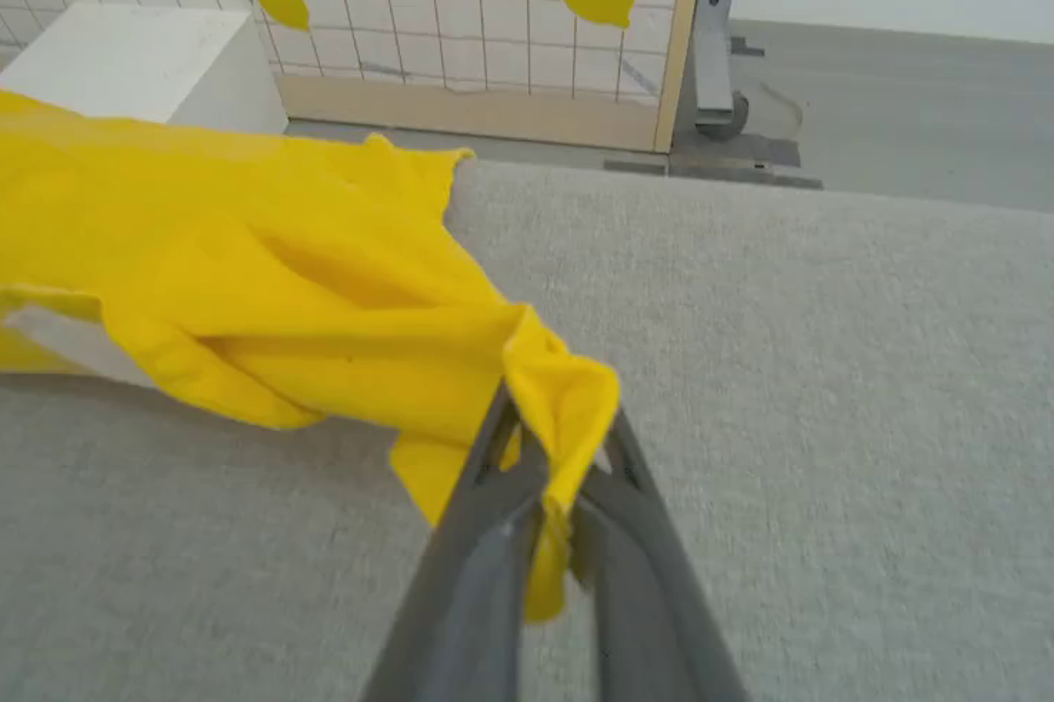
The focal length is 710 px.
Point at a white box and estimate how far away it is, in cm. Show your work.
Pixel: (139, 60)
Opposite edges: (27, 47), (272, 72)
Size in the image = √((272 - 27)² + (72 - 47)²) = 246 px
Real size ≈ 25.3 cm
Depth = focal length × real size / size in the image = 710 × 25.3 / 246 = 73.0 cm
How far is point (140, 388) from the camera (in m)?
0.21
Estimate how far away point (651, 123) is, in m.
0.80
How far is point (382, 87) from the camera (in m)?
0.82
